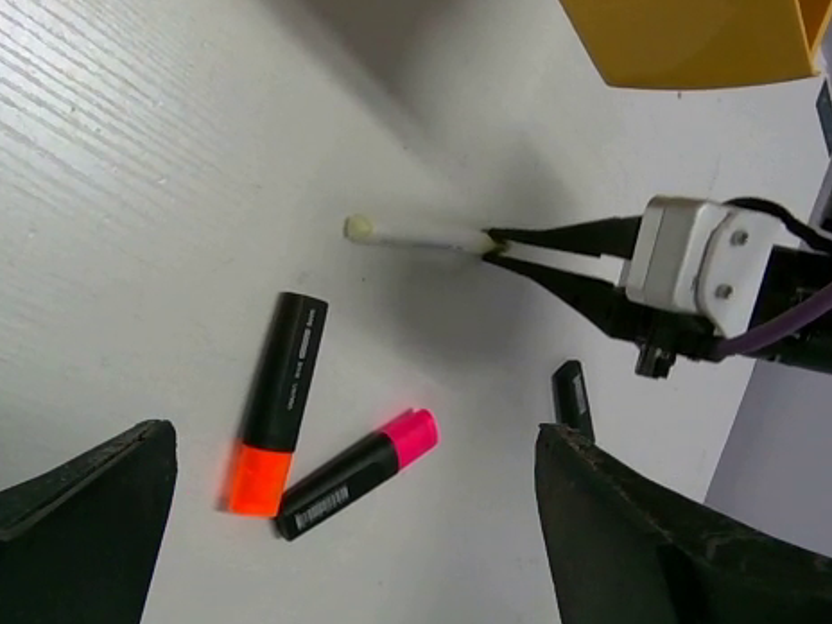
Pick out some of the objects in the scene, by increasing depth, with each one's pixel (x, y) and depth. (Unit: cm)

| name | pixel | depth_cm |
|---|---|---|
| orange and black highlighter | [275, 409] | 32.2 |
| small black object | [275, 409] | 32.2 |
| small black object | [370, 463] | 37.4 |
| small black object | [572, 407] | 51.4 |

